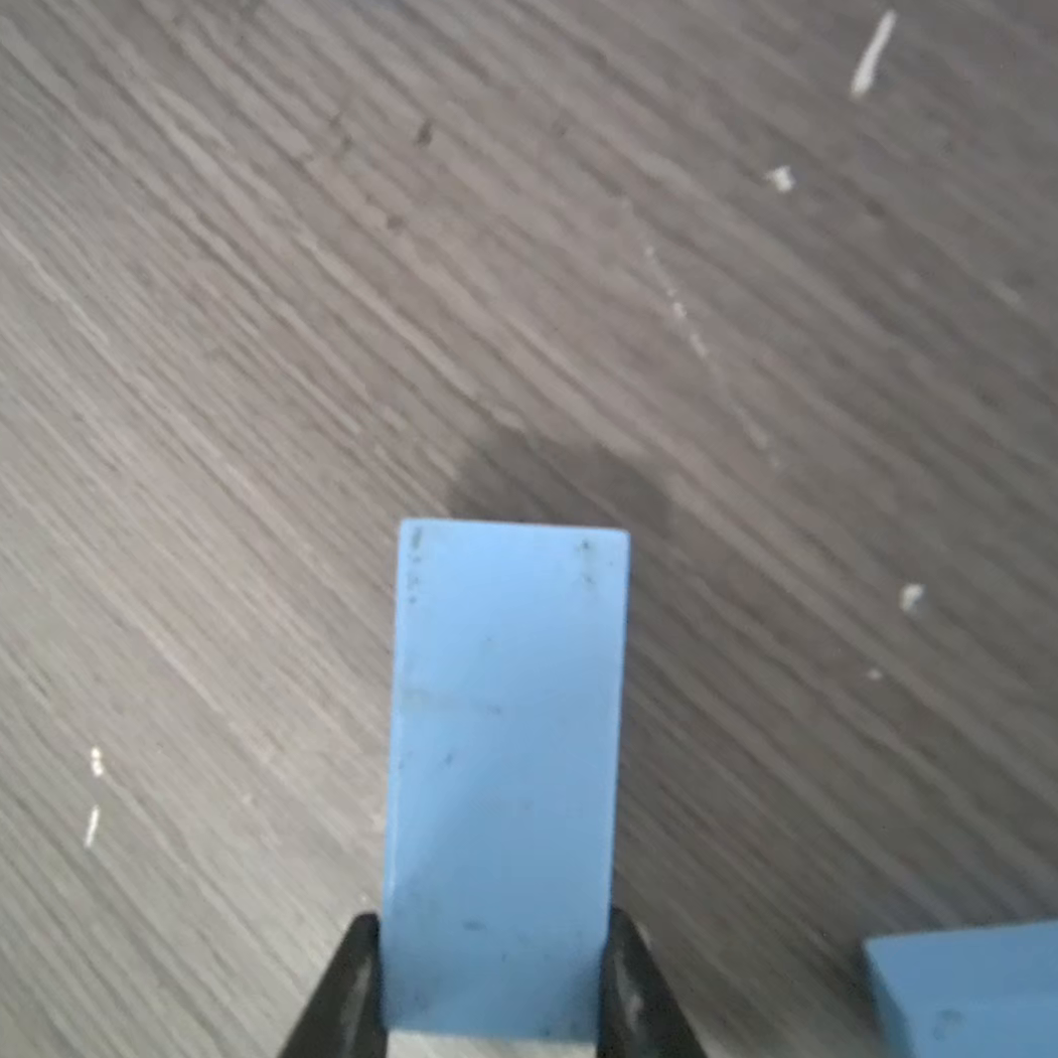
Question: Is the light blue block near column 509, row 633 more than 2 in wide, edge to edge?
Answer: nope

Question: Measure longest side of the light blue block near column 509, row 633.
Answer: ~2.3 in

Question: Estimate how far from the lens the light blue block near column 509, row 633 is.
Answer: ~3.2 in

